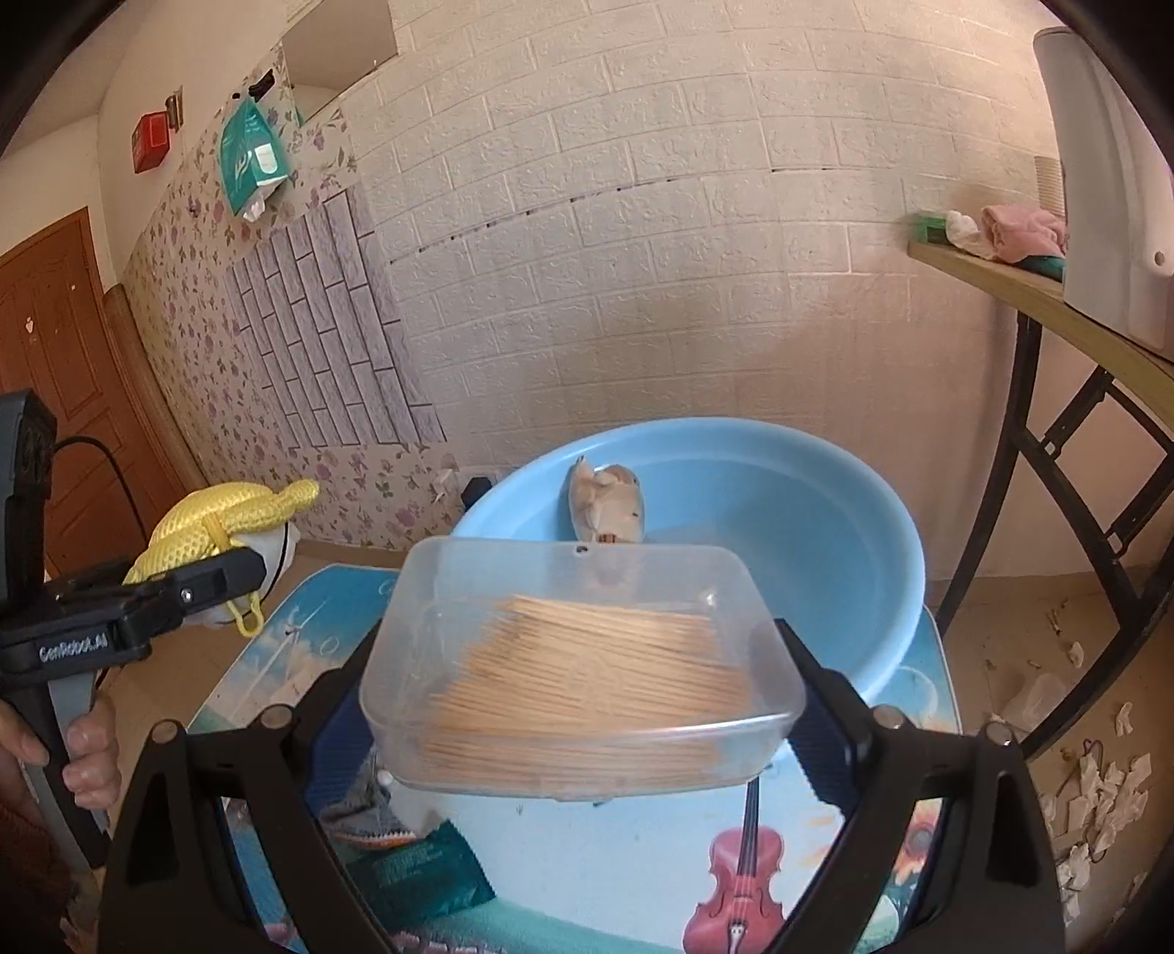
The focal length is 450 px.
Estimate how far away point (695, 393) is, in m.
0.70
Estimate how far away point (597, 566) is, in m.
0.12
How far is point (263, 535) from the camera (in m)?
0.15
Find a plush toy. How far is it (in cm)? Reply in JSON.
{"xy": [605, 498], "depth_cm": 28.1}
